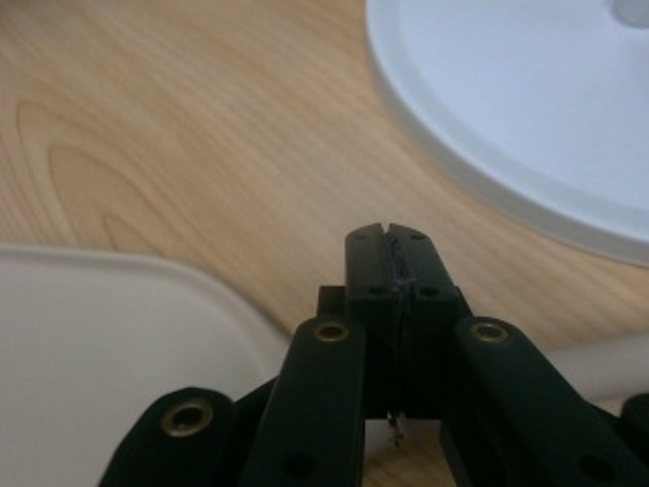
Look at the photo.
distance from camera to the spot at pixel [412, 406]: 79 mm
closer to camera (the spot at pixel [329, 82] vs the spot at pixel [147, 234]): the spot at pixel [147, 234]
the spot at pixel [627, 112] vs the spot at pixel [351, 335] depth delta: 72 mm
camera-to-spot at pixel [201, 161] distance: 154 mm
